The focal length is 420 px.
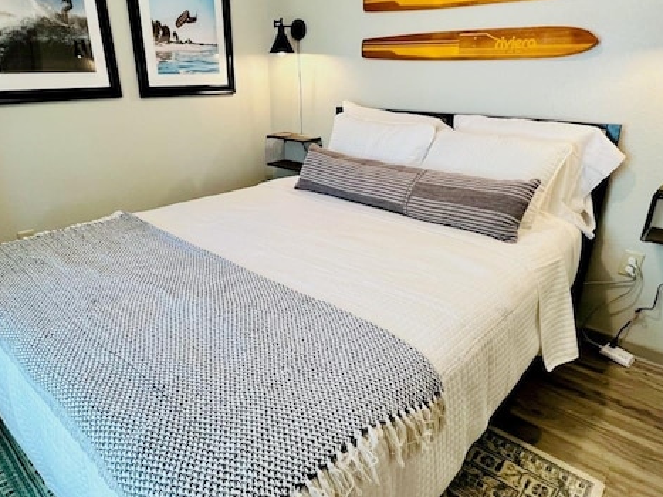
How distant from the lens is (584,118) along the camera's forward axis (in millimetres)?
1805

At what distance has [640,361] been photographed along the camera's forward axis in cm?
195

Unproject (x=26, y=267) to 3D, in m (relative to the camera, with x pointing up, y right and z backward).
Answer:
(-0.06, -1.00, -1.46)

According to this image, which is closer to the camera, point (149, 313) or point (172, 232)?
point (149, 313)

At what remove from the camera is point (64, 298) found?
1270mm

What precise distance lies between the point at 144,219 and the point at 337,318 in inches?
47.7

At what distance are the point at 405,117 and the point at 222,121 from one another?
1.39 m

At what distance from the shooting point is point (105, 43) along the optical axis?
2.33 m

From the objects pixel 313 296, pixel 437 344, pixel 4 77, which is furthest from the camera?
pixel 4 77

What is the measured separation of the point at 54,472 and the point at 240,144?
2.42m

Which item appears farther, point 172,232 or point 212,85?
point 212,85

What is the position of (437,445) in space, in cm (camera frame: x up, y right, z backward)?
(-47, 26, -102)

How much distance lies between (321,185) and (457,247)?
2.95ft

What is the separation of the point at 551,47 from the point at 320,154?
1232mm

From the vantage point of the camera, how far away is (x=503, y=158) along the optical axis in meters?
1.78

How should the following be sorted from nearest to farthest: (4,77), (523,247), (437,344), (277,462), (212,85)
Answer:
(277,462)
(437,344)
(523,247)
(4,77)
(212,85)

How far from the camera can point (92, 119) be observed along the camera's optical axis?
2410 mm

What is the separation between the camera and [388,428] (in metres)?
0.85

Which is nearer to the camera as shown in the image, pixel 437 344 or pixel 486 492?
pixel 437 344

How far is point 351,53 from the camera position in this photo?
2.59m

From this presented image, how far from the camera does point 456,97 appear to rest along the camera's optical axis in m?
2.20

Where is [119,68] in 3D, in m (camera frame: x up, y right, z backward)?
(1.04, -1.21, -2.43)

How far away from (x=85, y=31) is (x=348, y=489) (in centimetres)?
254
